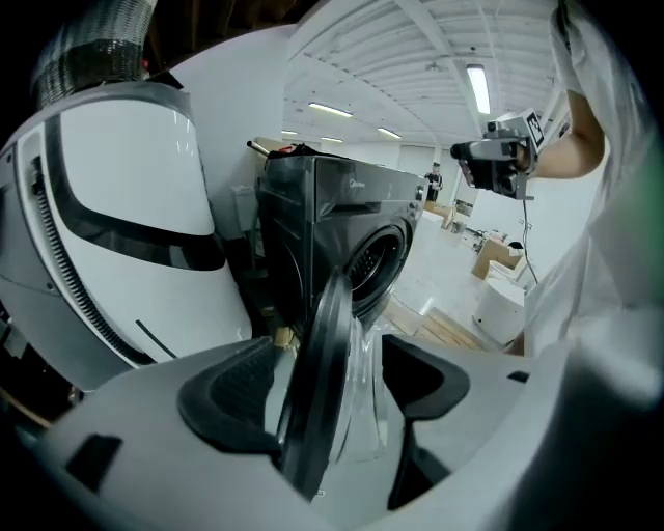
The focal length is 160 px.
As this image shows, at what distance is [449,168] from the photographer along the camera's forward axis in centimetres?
438.4

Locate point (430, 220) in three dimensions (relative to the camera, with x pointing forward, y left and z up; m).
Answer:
(2.464, -1.785, 0.758)

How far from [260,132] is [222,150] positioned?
42.3cm

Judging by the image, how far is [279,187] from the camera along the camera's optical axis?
42.3 cm

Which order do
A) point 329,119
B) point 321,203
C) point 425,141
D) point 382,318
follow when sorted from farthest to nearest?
point 425,141, point 329,119, point 382,318, point 321,203

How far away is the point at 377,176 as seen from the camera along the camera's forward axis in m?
0.362

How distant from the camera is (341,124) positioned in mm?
4338

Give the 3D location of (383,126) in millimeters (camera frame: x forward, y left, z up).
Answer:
(4071, -1781, 4564)

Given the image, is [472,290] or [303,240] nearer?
[303,240]

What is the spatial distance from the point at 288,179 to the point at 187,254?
29.8 centimetres

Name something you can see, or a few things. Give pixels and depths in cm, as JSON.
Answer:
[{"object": "dark washing machine", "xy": [322, 218], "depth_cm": 34.0}]

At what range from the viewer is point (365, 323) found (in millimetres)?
856

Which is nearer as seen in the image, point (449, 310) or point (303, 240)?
point (303, 240)

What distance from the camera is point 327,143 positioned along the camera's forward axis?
5.663 m

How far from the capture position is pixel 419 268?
2.134 m

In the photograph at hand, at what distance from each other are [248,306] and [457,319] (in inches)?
74.43

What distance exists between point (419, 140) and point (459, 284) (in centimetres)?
582.4

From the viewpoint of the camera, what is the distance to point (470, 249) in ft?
9.781
